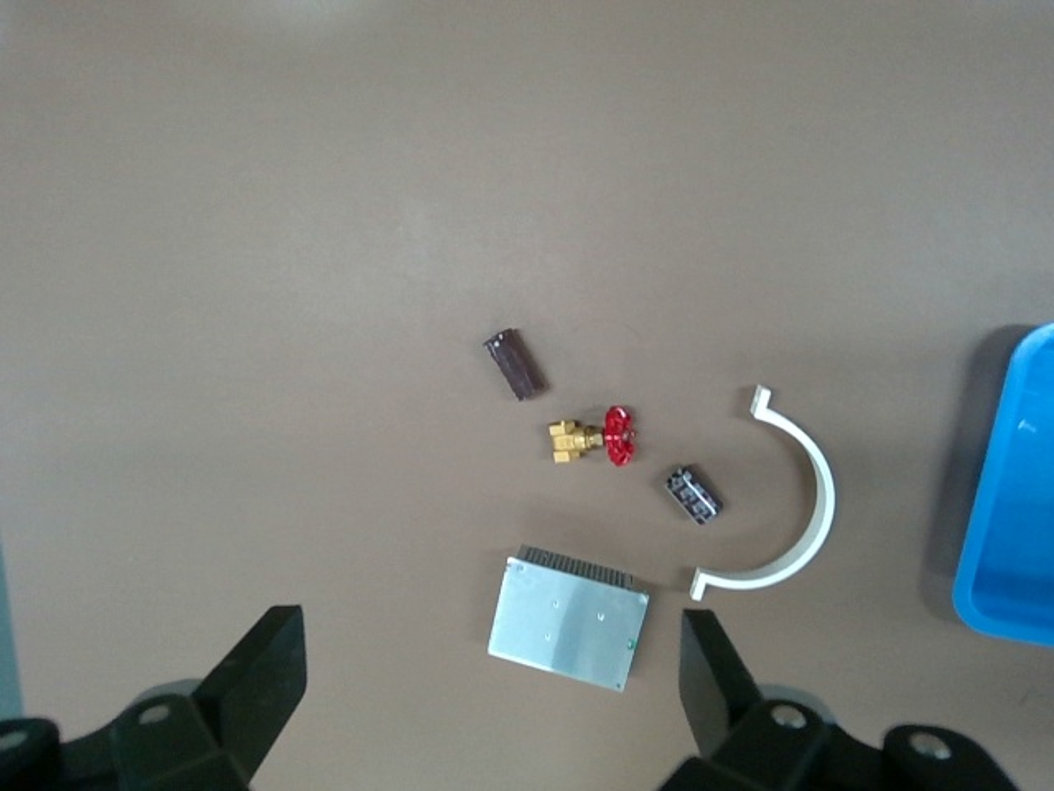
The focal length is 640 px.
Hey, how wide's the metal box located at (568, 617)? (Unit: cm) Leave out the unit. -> 12.9
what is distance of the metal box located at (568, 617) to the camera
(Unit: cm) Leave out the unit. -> 57.3
